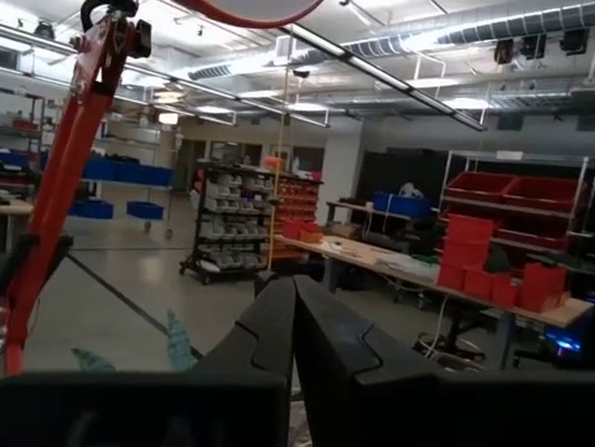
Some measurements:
[INFO] closer to camera (pixel column 185, row 201 vs pixel column 549, row 72): pixel column 549, row 72
[INFO] 3D dist pixel column 321, row 106 to pixel column 185, row 201: 226 centimeters
[INFO] camera range to pixel column 62, row 364: 224 centimeters
[INFO] pixel column 115, row 148 camera distance: 503 centimeters
[INFO] farther item, pixel column 581, row 119 vs pixel column 140, row 122: pixel column 140, row 122
[INFO] direct distance pixel column 115, row 148–pixel column 581, row 119: 529 centimeters
[INFO] distance from pixel column 62, row 364 to pixel column 140, row 122: 369 centimeters
